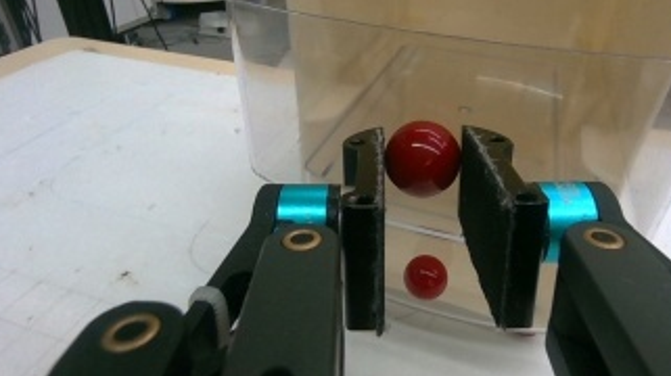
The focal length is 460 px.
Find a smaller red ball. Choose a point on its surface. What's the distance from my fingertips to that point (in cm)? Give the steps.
Where the fingertips would meet: pixel (411, 176), depth ≈ 11.2 cm
Smaller red ball: pixel (425, 276), depth ≈ 17.4 cm
Forward = object depth - fingertip depth = 17.4 - 11.2 = 6.2 cm
Right of the fingertips ≈ 1.0 cm
Down from the fingertips ≈ 4.2 cm
Total distance = √(forward² + right² + down²) = √(6.2² + 1.0² + 4.2²) = 7.6 cm
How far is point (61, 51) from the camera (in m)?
0.525
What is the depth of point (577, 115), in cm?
9.4
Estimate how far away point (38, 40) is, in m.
1.037
